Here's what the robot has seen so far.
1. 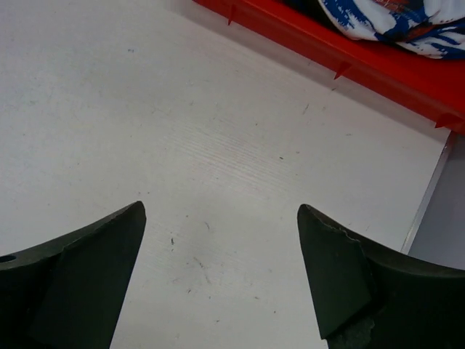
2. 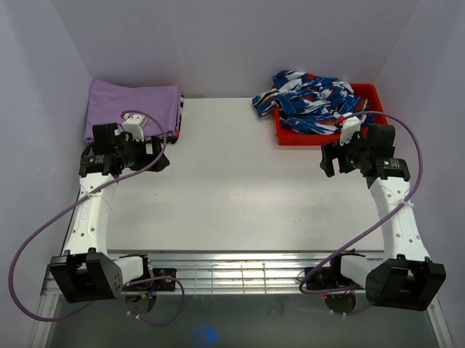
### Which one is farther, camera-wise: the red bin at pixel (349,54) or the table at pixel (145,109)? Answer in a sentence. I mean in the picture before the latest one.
I think the table.

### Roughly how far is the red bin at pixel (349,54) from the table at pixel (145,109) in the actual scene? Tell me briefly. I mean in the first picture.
Around 231 millimetres.

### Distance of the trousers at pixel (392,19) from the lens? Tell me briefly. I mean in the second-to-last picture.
294 millimetres.

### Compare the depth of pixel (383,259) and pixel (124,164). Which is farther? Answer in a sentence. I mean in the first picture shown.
The farther one is pixel (124,164).

